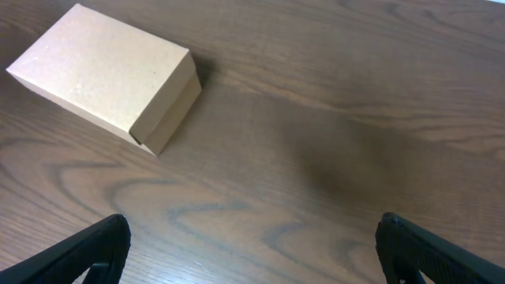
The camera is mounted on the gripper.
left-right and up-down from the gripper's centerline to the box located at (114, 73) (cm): 17.0 left, 1.6 up
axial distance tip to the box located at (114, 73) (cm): 25.0
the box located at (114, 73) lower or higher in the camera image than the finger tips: higher
